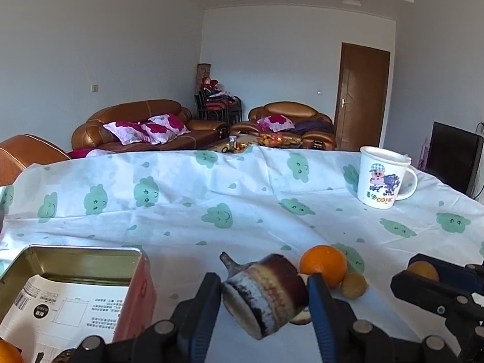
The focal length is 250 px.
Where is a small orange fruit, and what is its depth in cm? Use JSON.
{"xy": [326, 260], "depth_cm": 23.1}
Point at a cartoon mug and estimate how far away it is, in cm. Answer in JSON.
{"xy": [383, 169], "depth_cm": 39.1}
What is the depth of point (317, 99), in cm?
399.5
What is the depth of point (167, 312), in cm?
19.6
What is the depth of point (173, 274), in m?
0.241
